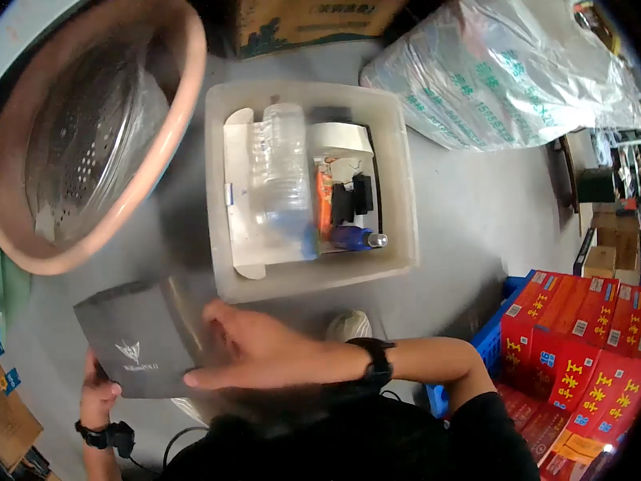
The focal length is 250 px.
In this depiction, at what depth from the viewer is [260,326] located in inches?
8.63

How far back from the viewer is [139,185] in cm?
24.3

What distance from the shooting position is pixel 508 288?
72.8cm

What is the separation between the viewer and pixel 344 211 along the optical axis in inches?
18.44

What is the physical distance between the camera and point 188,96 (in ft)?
0.832

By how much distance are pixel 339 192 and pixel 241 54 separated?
0.396 m

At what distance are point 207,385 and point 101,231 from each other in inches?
9.58

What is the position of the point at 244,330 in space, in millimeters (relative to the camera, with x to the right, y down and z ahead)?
(-70, 84, 211)

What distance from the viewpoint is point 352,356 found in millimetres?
223

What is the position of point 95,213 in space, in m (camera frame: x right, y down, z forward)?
(-0.351, -0.043, 0.265)

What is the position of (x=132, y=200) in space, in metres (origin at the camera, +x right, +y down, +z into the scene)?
(-0.237, -0.052, 0.242)

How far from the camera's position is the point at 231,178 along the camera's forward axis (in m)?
0.364

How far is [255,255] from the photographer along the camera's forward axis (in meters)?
0.379

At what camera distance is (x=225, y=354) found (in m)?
0.197
